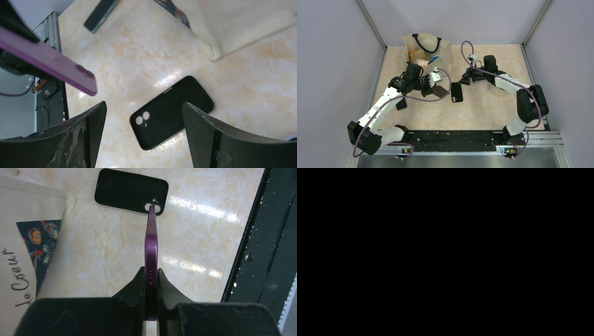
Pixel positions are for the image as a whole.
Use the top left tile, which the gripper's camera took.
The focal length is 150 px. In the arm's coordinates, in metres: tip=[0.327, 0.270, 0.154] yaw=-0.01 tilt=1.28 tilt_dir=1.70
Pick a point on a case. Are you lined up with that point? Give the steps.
Case: pixel (171, 112)
Where the gripper would land if lowered vertically: (179, 123)
Gap right in the image ≈ -0.012 m
Gap up in the image ≈ 0.021 m
Image right, in the arm's axes = (cos(yaw), sin(yaw)) = (cos(-0.01), sin(-0.01)) = (1.000, -0.010)
Image up, in the arm's axes = (-sin(yaw), cos(yaw)) = (0.010, 1.000)
Move = gap right * image right + gap up * image up = -0.012 * (1.000, -0.010) + 0.021 * (0.010, 1.000) = (-0.012, 0.021) m
Goal = tip + move = (0.327, 0.270) + (-0.012, 0.021) = (0.315, 0.291) m
Length of the move = sqrt((-0.012)^2 + 0.021^2) = 0.024 m
Lined up (within 0.02 m)? 0.024 >= 0.02, so no
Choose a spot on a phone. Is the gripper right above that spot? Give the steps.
Phone: pixel (49, 61)
Where the gripper would land if lowered vertically: (179, 123)
Gap right in the image ≈ -0.119 m
Gap up in the image ≈ 0.063 m
Image right, in the arm's axes = (cos(yaw), sin(yaw)) = (cos(-0.01), sin(-0.01)) = (1.000, -0.010)
Image up, in the arm's axes = (-sin(yaw), cos(yaw)) = (0.010, 1.000)
Move = gap right * image right + gap up * image up = -0.119 * (1.000, -0.010) + 0.063 * (0.010, 1.000) = (-0.118, 0.064) m
Goal = tip + move = (0.327, 0.270) + (-0.118, 0.064) = (0.209, 0.334) m
Length of the move = sqrt((-0.118)^2 + 0.064^2) = 0.134 m
Lined up (within 0.02 m)? 0.134 >= 0.02, so no
